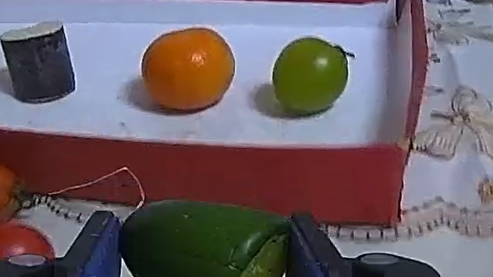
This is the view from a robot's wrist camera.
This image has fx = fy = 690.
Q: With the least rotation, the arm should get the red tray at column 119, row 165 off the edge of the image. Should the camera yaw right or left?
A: Right.
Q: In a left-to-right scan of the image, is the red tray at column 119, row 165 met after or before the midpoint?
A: Before.
